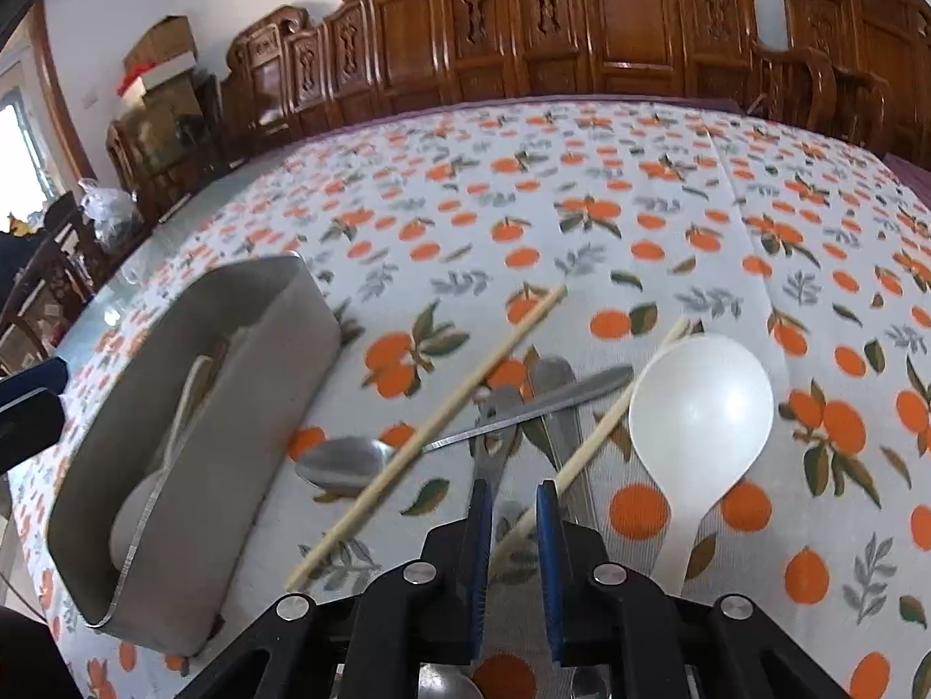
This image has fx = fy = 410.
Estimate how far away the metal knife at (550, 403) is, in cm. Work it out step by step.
Physical size ~ 9.4 cm
Edge pixels: (429, 451), (633, 371)
Apparent size = sqrt((633 - 429)**2 + (451 - 371)**2) = 219 px
Depth = focal length * physical size / apparent size = 410 * 9.4 / 219 = 17.6 cm
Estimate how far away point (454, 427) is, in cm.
17.2
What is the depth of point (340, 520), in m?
0.149
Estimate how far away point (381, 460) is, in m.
0.166
